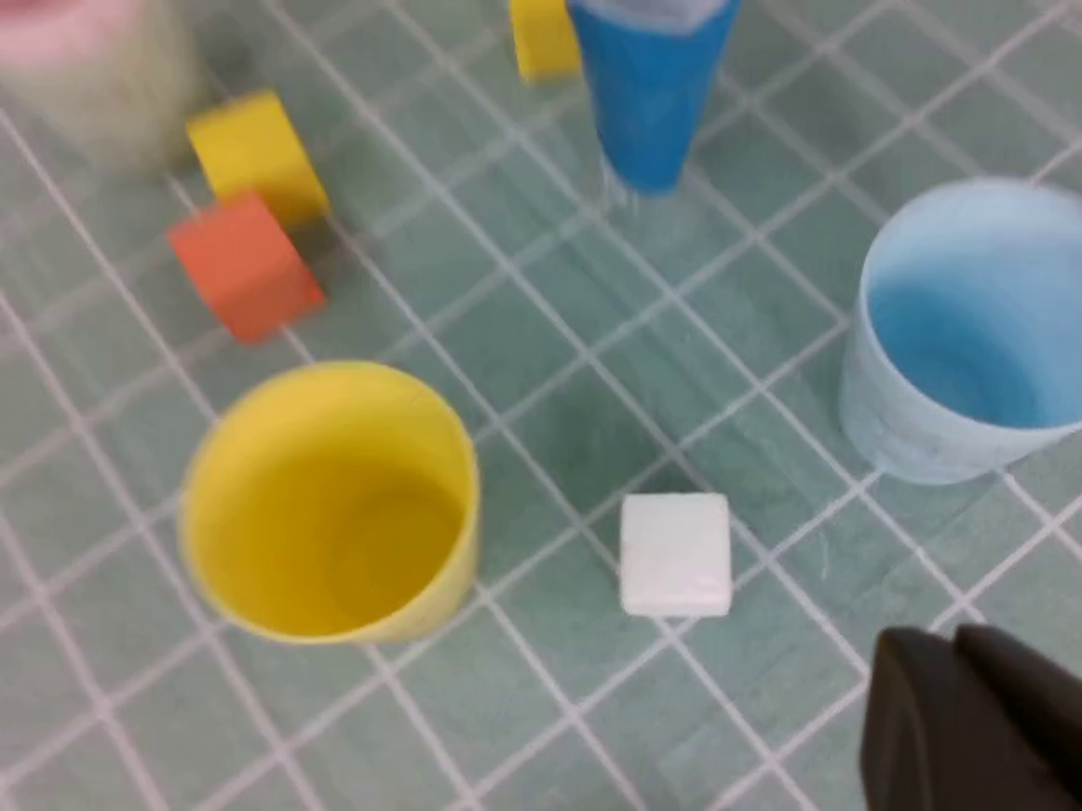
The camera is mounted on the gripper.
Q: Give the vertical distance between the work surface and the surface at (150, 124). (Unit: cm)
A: About 3.0 cm
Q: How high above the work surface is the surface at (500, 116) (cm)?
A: About 0.0 cm
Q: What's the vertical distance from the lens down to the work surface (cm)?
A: About 34.1 cm
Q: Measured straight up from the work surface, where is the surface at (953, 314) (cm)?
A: About 2.5 cm
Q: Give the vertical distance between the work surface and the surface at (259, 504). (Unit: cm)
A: About 5.4 cm
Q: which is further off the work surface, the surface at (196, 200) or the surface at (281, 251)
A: The surface at (281, 251)
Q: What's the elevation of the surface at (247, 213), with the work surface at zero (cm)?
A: About 3.7 cm
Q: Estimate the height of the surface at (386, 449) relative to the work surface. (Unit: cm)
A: About 3.5 cm
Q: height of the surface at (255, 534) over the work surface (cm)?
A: About 5.3 cm
